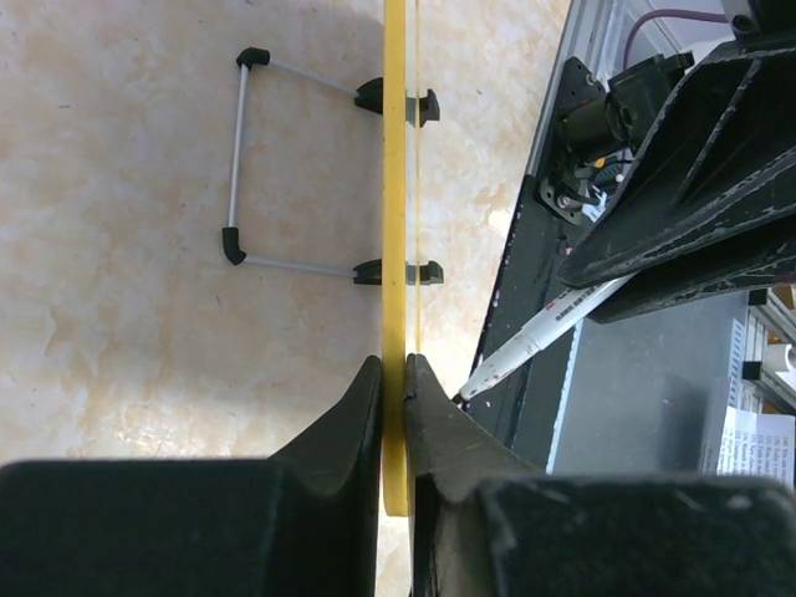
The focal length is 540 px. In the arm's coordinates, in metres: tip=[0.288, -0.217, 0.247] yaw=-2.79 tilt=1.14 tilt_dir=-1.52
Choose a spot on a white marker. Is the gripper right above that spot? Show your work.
White marker: pixel (575, 304)
Going straight down, the gripper lands at: (192, 383)
Error right in the image ≈ 0.055 m
Error up in the image ≈ 0.021 m
Image right, in the arm's axes = (cos(yaw), sin(yaw)) = (cos(-2.79), sin(-2.79)) = (-0.939, -0.344)
Image up, in the arm's axes = (-sin(yaw), cos(yaw)) = (0.344, -0.939)
Move = error right · image right + error up · image up = 0.055 · (-0.939, -0.344) + 0.021 · (0.344, -0.939) = (-0.044, -0.039) m
Goal = tip + move = (0.288, -0.217) + (-0.044, -0.039) = (0.244, -0.256) m
Distance to move = √((-0.044)² + (-0.039)²) = 0.059 m
Lined up (within 0.02 m)? 0.059 ≥ 0.02, so no
